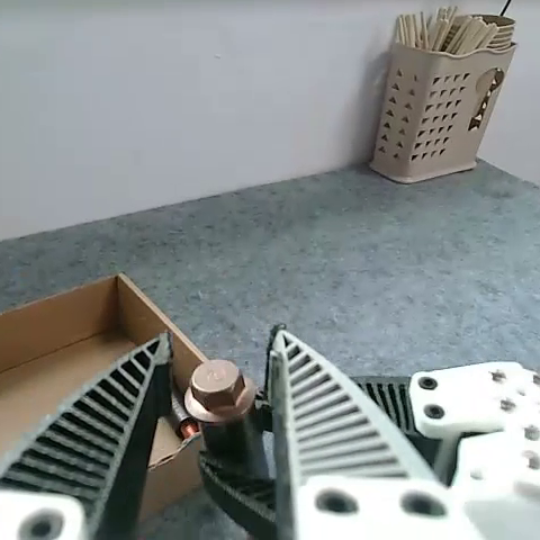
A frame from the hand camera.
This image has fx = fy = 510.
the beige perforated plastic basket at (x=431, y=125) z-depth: 0.606 m
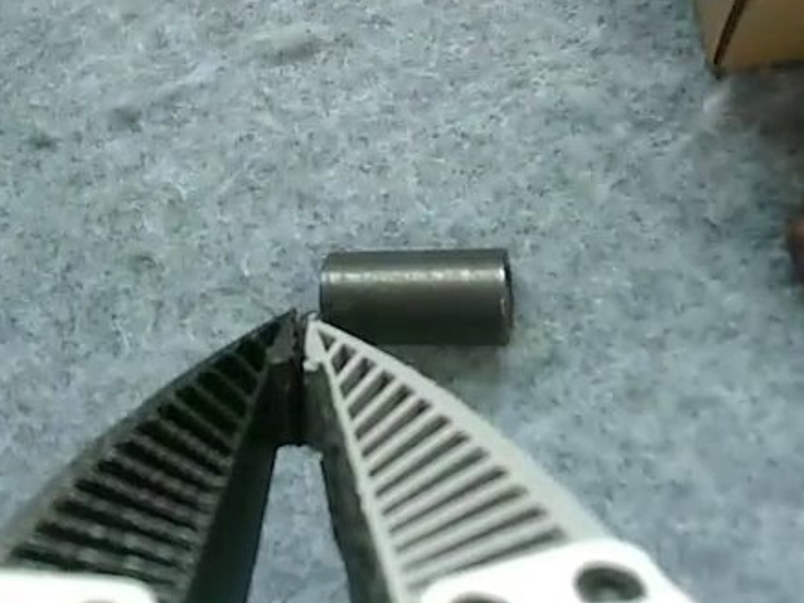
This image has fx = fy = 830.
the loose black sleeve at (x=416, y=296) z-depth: 0.147 m
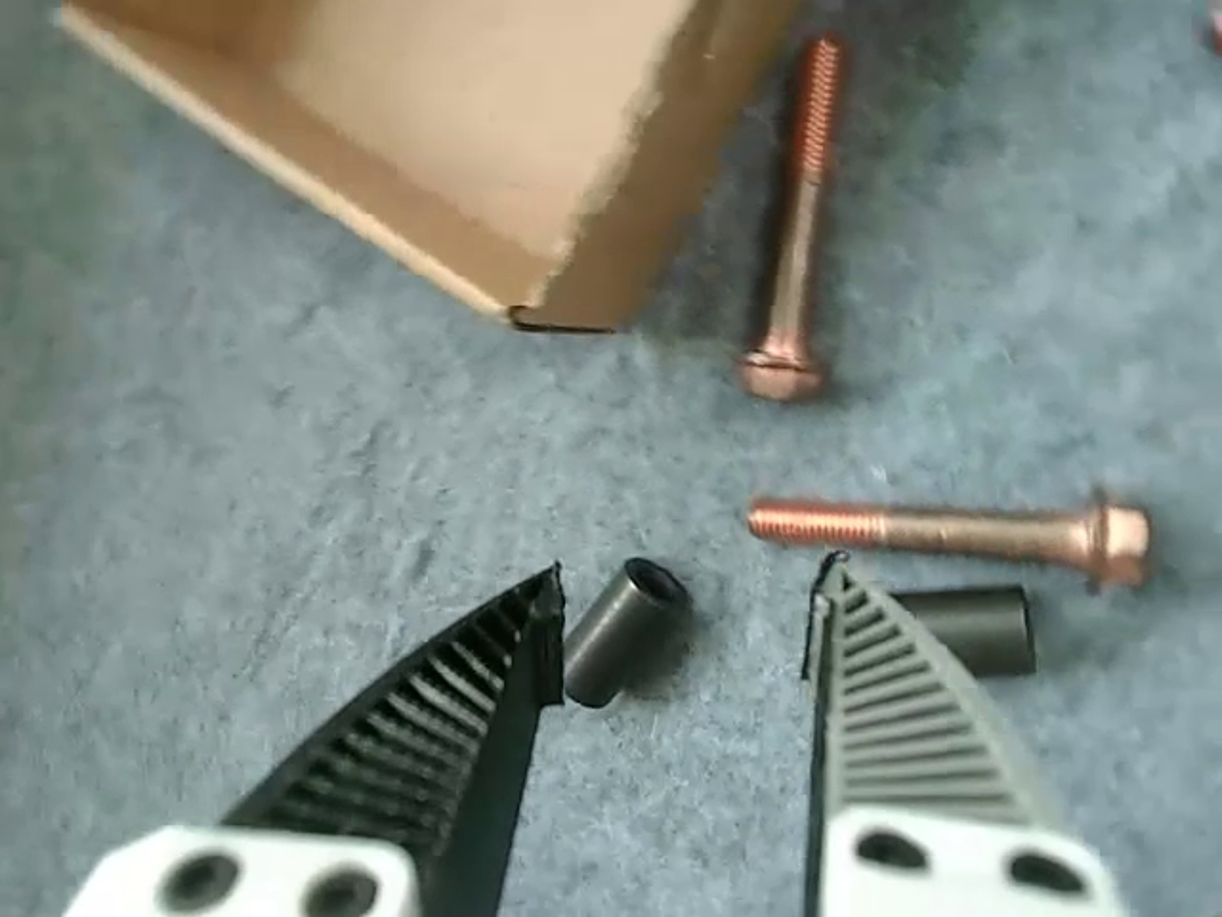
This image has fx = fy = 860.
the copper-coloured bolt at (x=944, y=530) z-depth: 0.168 m
